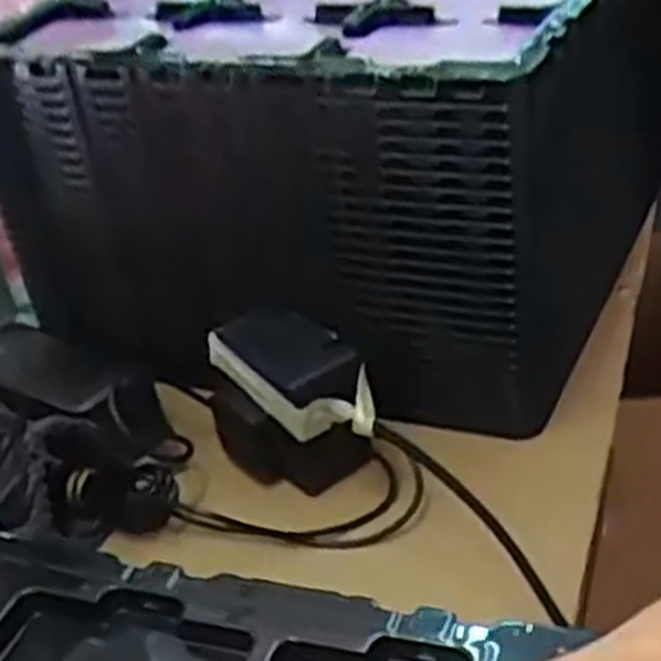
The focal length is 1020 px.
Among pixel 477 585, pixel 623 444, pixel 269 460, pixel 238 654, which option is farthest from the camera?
pixel 623 444

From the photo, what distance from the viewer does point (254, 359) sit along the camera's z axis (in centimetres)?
52.4

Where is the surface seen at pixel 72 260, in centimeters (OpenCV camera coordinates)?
(-15.0, -3.9, 61.4)

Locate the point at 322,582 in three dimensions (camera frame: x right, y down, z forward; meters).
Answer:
(-0.004, 0.125, 0.497)

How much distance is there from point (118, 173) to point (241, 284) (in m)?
0.088

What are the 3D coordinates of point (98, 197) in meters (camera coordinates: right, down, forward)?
(-0.128, -0.072, 0.587)

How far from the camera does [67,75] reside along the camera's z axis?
56.4 centimetres

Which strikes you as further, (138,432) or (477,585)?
(138,432)

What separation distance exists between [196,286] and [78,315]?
0.290ft

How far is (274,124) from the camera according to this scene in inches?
20.40

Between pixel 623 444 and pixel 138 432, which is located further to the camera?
pixel 623 444

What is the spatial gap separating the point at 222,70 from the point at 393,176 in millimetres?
99

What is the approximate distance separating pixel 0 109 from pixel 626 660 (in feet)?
1.641

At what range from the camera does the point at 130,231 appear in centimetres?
58.9

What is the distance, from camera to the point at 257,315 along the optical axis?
57.3 cm

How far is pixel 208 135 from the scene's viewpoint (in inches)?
21.19

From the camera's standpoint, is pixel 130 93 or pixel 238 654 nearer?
pixel 238 654

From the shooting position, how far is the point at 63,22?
0.659m

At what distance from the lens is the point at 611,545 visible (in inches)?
43.76

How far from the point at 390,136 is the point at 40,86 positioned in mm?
205

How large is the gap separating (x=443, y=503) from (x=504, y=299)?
0.124 meters

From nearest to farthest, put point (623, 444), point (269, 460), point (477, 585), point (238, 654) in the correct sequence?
point (238, 654) → point (477, 585) → point (269, 460) → point (623, 444)

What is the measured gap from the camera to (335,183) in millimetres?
519
